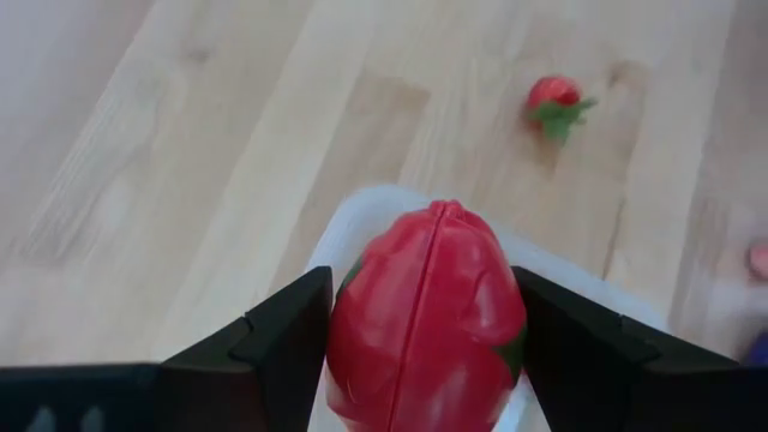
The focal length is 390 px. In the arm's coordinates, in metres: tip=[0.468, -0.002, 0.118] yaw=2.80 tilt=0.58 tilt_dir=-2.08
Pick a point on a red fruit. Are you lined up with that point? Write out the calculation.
Red fruit: pixel (426, 317)
Going straight down, the gripper lands at: (423, 287)
Offset right in the picture ≈ -0.005 m
Offset up in the picture ≈ -0.007 m
Picture right, in the arm's axes = (cos(yaw), sin(yaw)) = (cos(2.80), sin(2.80)) = (-0.942, 0.335)
Picture up, in the arm's axes = (-sin(yaw), cos(yaw)) = (-0.335, -0.942)
Move = offset right × picture right + offset up × picture up = -0.005 × (-0.942, 0.335) + (-0.007) × (-0.335, -0.942) = (0.007, 0.005) m
New position = tip + move = (0.468, -0.002) + (0.007, 0.005) = (0.475, 0.003) m
Length of the move = √(0.007² + 0.005²) = 0.009 m
Lined up (within 0.02 m)? 0.009 < 0.02, so yes
